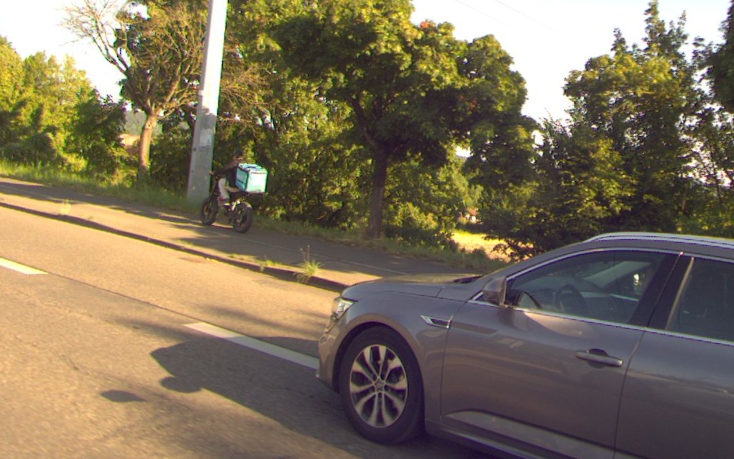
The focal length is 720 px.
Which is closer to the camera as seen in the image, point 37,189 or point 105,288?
point 105,288

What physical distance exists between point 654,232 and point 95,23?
14275mm

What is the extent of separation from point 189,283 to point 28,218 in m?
6.99

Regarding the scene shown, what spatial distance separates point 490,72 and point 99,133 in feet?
61.0

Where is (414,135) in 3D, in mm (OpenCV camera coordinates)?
(964, -1779, 14132)

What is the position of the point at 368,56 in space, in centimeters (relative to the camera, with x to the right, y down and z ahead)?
(7, -327, 1425)

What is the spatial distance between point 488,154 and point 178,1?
1482 cm

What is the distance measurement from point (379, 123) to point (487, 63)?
8.65 ft

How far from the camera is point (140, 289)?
8597 mm

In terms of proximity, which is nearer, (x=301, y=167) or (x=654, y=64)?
(x=654, y=64)

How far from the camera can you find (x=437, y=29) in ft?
43.6

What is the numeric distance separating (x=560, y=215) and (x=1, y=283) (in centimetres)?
1349

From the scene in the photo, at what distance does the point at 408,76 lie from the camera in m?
13.8

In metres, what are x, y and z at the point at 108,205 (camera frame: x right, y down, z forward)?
(-5.80, -0.56, 17.93)

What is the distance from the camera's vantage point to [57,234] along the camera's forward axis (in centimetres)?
1287

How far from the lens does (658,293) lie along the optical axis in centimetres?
480

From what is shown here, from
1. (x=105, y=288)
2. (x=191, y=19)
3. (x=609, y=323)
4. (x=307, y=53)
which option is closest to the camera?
(x=609, y=323)

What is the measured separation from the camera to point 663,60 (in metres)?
12.3

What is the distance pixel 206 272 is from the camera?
10.7m

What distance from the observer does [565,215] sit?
1639cm

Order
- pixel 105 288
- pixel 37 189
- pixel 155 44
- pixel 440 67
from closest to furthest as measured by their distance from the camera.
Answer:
pixel 105 288 < pixel 440 67 < pixel 37 189 < pixel 155 44

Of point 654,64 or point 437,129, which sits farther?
point 437,129

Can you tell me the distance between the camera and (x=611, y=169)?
1584cm
